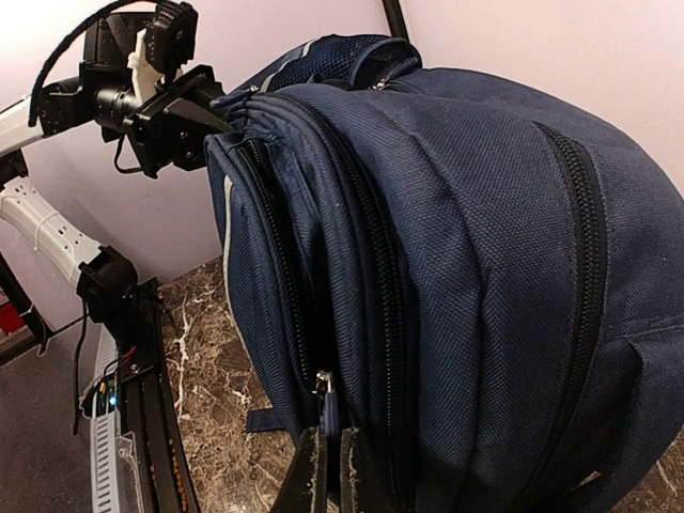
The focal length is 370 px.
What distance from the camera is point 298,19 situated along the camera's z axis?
67.2 centimetres

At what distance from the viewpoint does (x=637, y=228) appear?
9.4 centimetres

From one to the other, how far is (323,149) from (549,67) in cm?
63.3

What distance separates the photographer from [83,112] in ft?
0.958

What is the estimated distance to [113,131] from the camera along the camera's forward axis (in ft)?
1.053

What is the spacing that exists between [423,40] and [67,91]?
29.27 inches

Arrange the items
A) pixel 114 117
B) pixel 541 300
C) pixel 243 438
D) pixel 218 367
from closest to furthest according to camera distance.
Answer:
pixel 541 300 → pixel 114 117 → pixel 243 438 → pixel 218 367

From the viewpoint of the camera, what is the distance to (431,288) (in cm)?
9.0

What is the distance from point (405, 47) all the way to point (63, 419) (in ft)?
1.983

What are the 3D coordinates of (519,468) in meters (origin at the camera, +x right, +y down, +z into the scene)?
(0.065, 0.073, 0.101)

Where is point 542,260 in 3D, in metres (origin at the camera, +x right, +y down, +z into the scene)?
(0.056, 0.001, 0.088)

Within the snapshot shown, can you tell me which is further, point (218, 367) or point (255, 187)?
point (218, 367)

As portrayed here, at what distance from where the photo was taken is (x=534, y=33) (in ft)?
1.614

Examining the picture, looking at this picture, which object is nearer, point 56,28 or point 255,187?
point 255,187

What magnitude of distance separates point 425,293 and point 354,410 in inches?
1.47

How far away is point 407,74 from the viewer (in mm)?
222

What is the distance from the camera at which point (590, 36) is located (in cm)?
40.5
